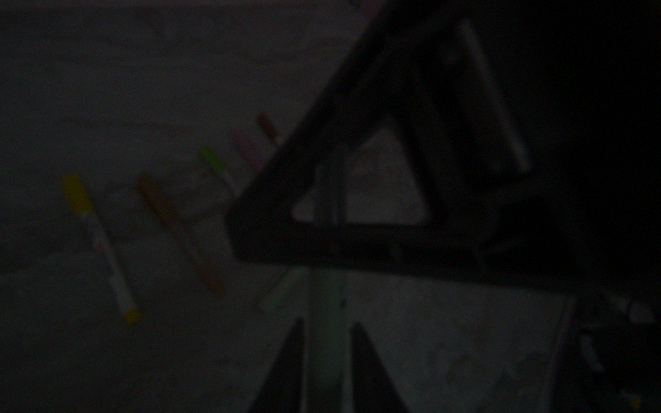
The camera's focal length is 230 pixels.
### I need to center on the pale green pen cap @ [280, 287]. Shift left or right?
left

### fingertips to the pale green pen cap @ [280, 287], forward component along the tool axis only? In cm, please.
around 9.8 centimetres

